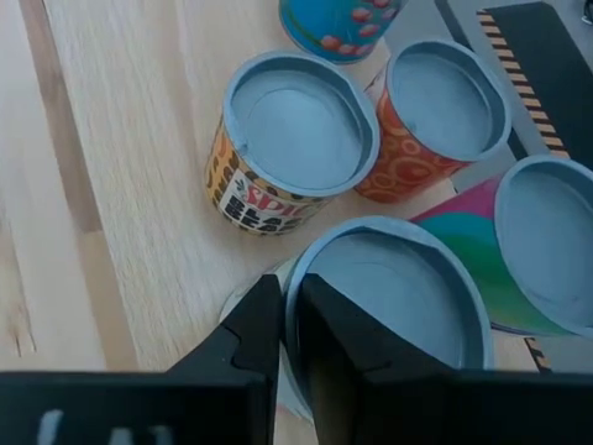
Robot, how far are your fingertips from the green-and-pink can at column 541, row 252?
91 millimetres.

Alignment to the orange can at column 436, row 118, two components please: lateral and vertical.
71 millimetres to the right, 39 millimetres up.

alignment move for the yellow-orange can at column 295, row 141?
7 millimetres to the right, 32 millimetres up.

What advance is still needed to bring the fingertips level with the orange can at column 436, row 118?
88 millimetres.

